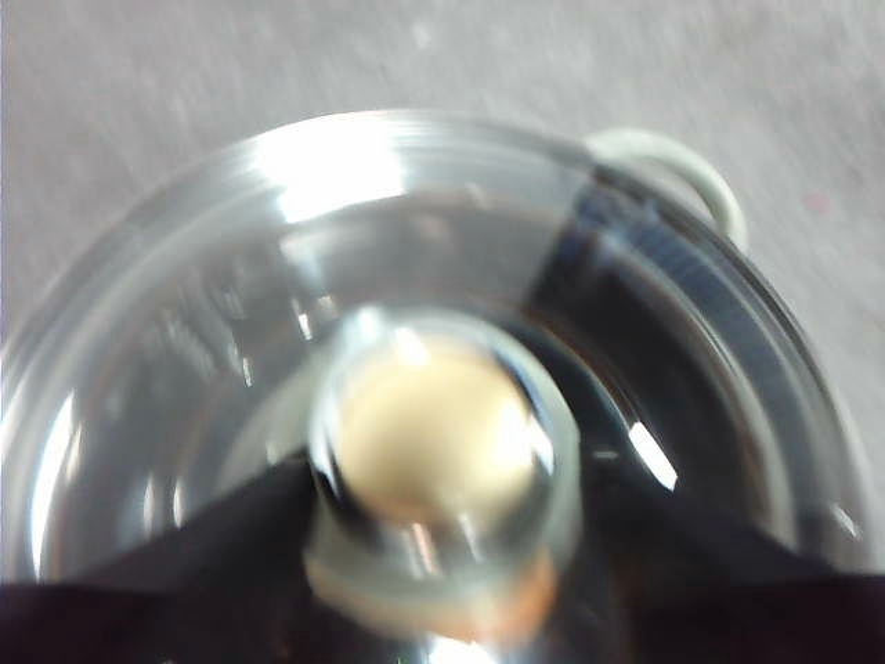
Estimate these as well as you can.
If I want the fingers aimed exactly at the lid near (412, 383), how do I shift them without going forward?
Left: 0.8 cm; up: 1.7 cm
